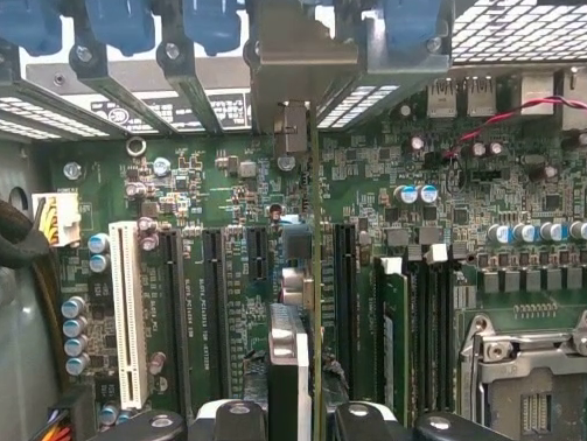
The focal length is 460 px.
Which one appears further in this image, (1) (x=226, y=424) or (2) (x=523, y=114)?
(2) (x=523, y=114)

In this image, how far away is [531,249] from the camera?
229mm

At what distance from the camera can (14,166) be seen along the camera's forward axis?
189 millimetres

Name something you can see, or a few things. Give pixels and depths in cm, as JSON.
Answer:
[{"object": "motherboard", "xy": [456, 190], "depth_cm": 22.5}, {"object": "gpu", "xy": [288, 377], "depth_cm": 12.2}]

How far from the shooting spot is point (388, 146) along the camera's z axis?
221mm

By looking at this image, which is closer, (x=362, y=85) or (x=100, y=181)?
(x=362, y=85)

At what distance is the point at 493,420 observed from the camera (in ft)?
0.755

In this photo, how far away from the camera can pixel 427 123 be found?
217mm

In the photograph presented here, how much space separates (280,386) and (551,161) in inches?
7.14

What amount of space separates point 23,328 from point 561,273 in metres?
0.250

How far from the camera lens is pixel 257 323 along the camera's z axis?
8.68 inches

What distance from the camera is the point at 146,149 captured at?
0.212 m

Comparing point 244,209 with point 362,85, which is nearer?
point 362,85

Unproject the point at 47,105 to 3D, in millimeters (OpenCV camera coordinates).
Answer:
(-72, -34, 131)

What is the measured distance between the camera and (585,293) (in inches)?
9.18

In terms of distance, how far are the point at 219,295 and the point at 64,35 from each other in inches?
5.45

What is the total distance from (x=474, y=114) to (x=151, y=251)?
15.9cm

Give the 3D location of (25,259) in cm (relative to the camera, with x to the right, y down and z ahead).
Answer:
(-9.6, 1.4, 15.8)
